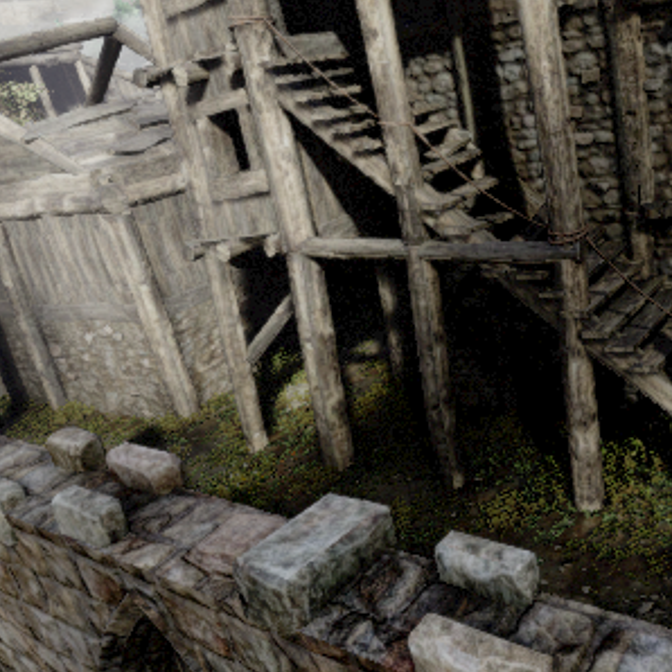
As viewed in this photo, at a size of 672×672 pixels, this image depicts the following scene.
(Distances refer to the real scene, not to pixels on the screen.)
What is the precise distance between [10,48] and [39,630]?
53.8 ft

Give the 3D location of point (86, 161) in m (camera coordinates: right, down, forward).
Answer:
(-4.97, -3.65, 16.52)

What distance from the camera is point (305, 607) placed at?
3.81 meters

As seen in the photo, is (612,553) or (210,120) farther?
(210,120)

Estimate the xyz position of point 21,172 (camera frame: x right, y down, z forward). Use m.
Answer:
(-6.72, -3.64, 17.89)

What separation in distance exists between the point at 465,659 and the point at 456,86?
32.4ft

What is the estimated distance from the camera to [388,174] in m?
10.0

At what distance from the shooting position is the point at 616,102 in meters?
9.54

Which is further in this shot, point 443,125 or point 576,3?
point 443,125

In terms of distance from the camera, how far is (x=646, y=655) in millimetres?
2992

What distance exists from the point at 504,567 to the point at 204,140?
10.3 meters

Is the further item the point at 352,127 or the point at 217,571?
the point at 352,127

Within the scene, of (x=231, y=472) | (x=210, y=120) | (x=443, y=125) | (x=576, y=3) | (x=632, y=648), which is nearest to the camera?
(x=632, y=648)

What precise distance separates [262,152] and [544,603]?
9.15 meters

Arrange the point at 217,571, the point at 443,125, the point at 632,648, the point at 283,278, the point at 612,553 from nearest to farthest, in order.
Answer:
the point at 632,648 < the point at 217,571 < the point at 612,553 < the point at 443,125 < the point at 283,278

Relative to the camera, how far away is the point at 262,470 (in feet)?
44.8

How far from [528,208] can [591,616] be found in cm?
851

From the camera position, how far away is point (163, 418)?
684 inches

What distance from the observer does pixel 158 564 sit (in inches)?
185

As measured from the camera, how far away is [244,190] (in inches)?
479

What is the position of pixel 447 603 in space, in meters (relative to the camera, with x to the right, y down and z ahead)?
(0.59, 1.37, 3.66)

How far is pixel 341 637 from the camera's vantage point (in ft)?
12.0

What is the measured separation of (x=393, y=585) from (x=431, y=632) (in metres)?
0.68
